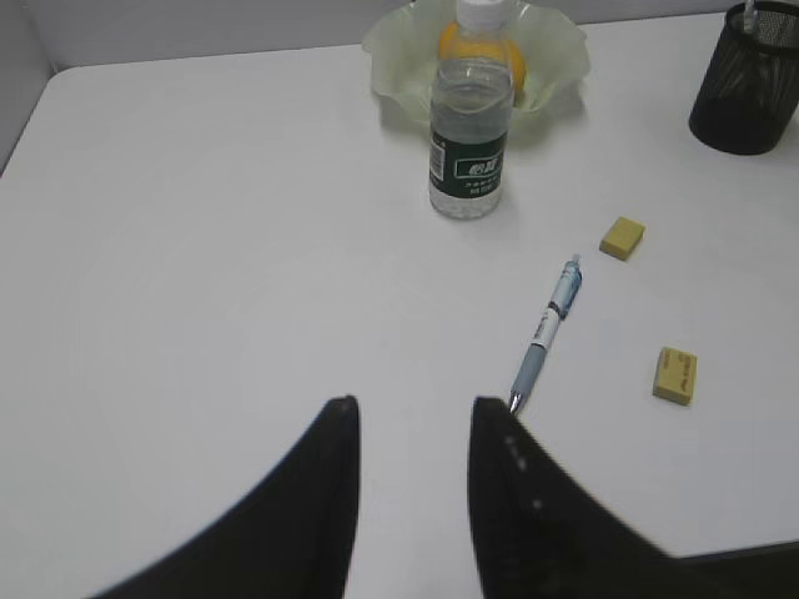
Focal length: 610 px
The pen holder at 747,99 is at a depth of 51.6 cm.
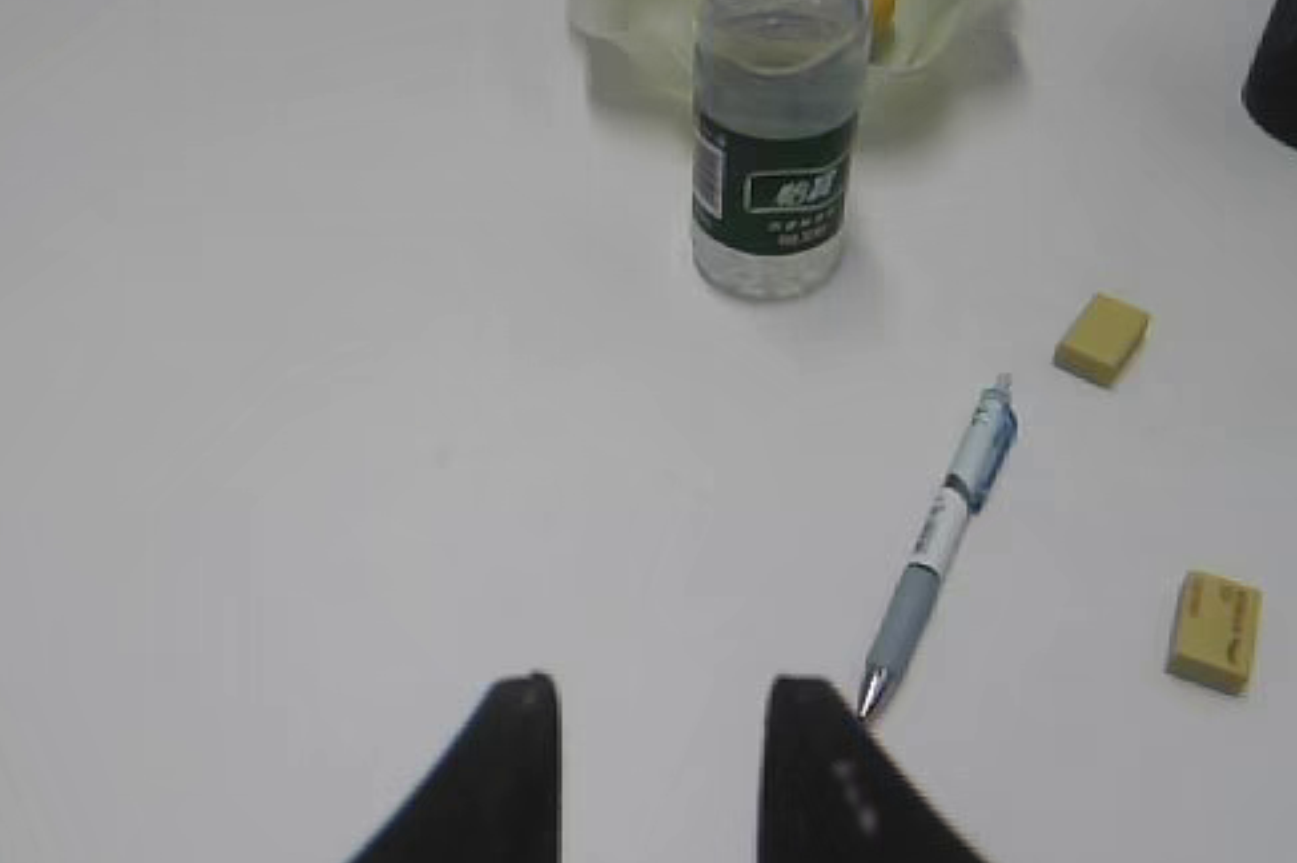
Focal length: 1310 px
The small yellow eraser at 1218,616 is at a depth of 39.2 cm.
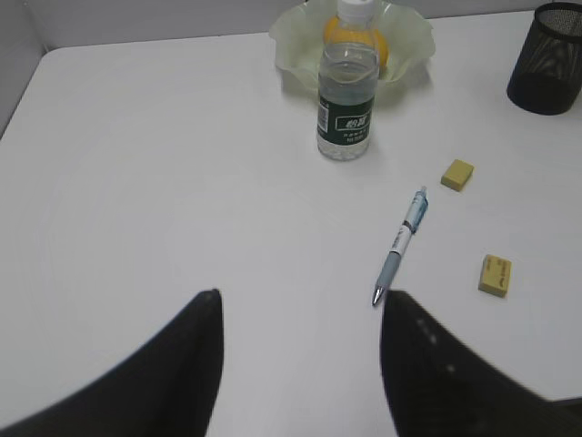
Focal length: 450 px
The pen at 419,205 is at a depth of 44.7 cm.
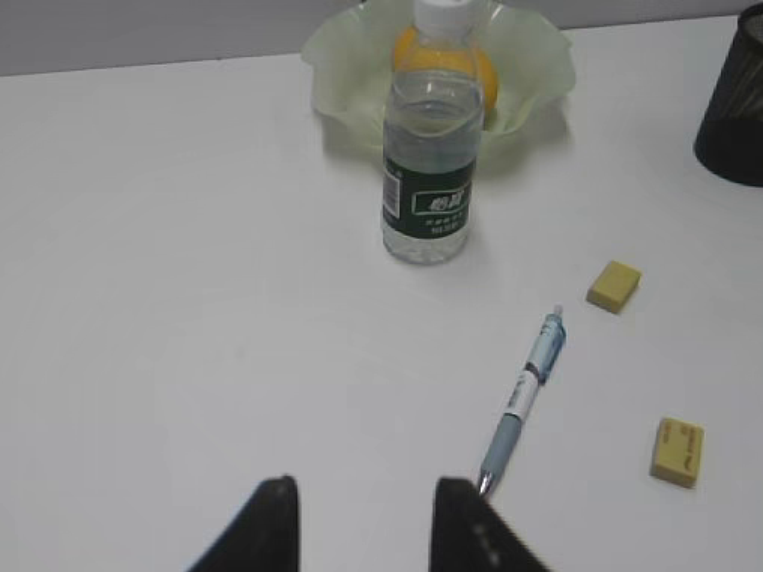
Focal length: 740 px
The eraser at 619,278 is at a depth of 47.3 cm.
